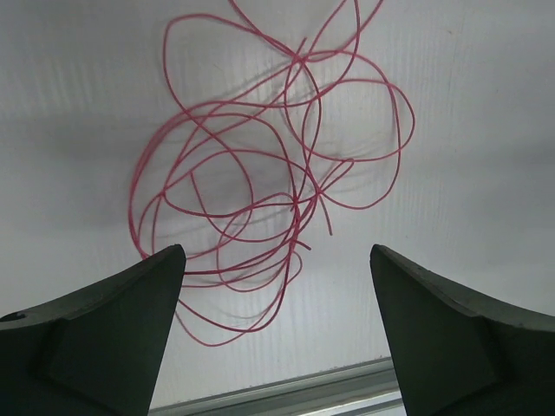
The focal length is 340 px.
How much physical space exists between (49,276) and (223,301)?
9.6 cm

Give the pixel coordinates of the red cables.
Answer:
(269, 199)

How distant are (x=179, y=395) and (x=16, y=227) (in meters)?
0.150

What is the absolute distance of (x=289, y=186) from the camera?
7.61 inches

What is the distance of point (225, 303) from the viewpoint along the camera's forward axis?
214 mm

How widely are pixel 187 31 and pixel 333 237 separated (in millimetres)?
137

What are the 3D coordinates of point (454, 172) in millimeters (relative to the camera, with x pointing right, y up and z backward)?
(120, 27, -212)

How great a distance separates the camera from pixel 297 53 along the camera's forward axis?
0.551 feet

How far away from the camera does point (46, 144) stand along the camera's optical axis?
16.1cm

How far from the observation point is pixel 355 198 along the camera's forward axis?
0.672ft

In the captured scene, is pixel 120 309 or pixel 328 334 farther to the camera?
pixel 328 334

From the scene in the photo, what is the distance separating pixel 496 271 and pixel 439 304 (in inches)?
8.45

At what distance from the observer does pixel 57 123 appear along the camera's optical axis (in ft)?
0.521

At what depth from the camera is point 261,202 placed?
193mm

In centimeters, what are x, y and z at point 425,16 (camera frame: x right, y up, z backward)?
(8.3, 10.4, -17.4)

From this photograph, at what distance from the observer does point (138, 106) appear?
0.163 meters

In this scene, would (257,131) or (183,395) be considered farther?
(183,395)
